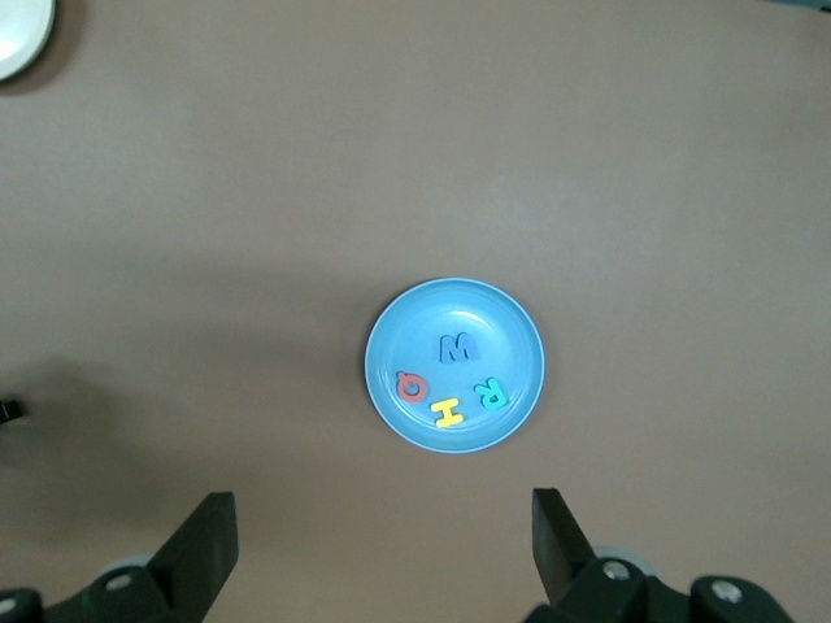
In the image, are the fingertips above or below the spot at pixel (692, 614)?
Above.

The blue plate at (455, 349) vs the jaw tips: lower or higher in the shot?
Higher.

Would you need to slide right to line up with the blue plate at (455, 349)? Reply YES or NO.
YES.

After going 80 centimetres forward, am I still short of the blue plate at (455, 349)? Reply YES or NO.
NO.

